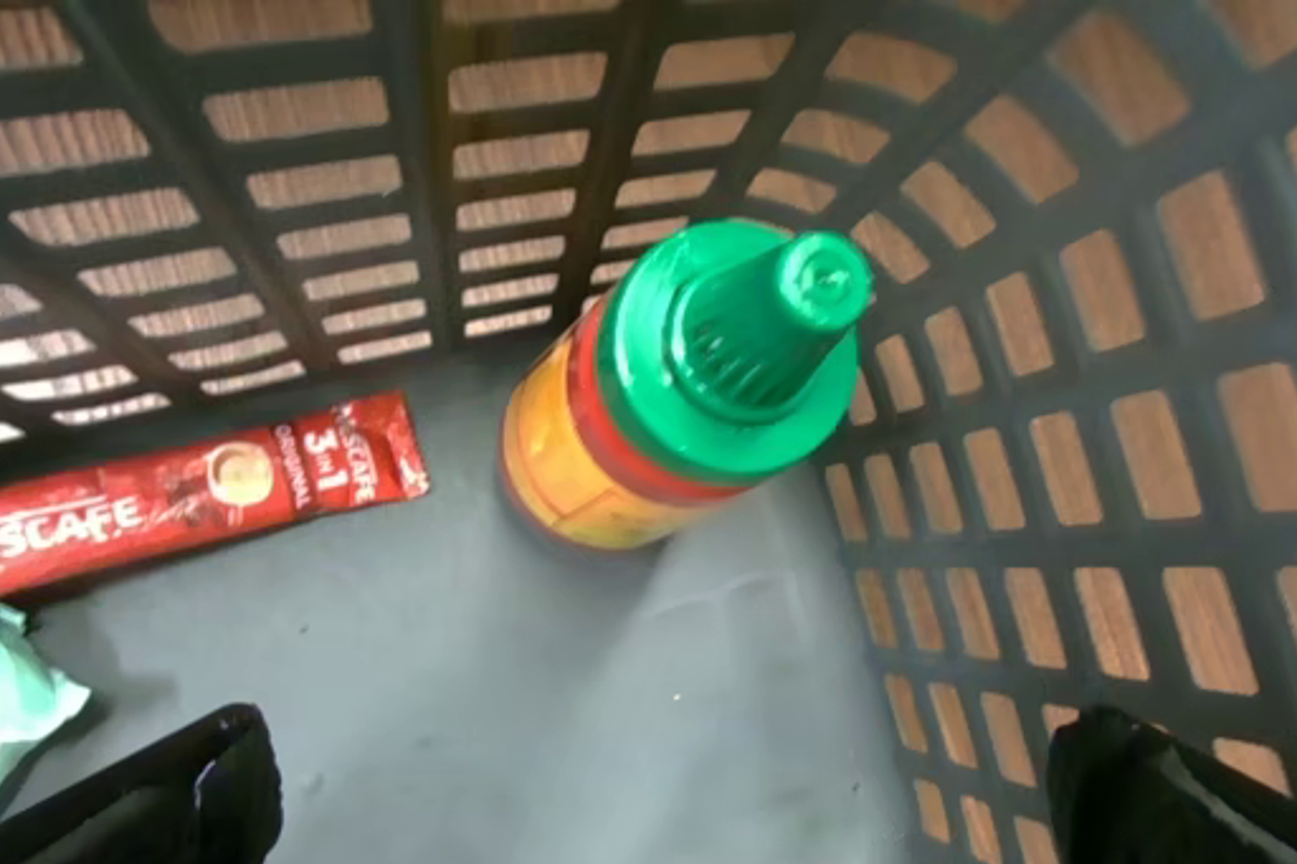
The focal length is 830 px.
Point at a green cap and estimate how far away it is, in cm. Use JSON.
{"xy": [738, 302], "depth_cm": 10.6}
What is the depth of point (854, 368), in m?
0.123
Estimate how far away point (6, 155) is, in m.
0.116
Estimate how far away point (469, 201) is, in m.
0.167
